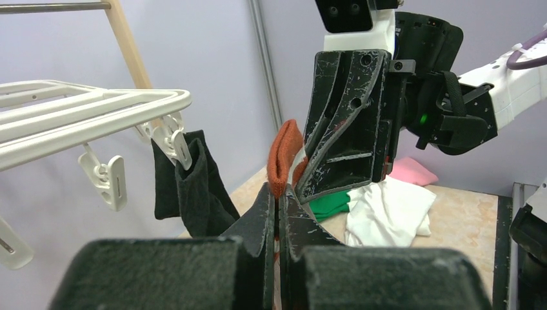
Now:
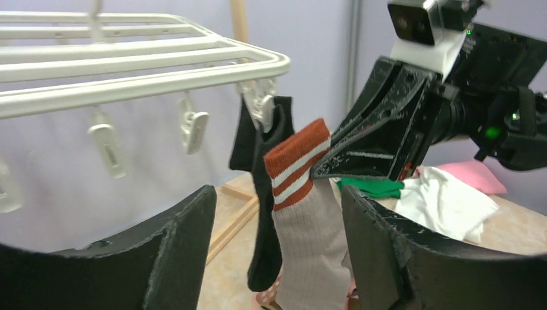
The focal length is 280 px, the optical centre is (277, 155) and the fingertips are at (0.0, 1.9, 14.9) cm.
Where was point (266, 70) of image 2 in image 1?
[165, 106]
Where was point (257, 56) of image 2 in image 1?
[154, 97]
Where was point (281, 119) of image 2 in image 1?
[200, 152]
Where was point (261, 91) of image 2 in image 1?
[168, 129]
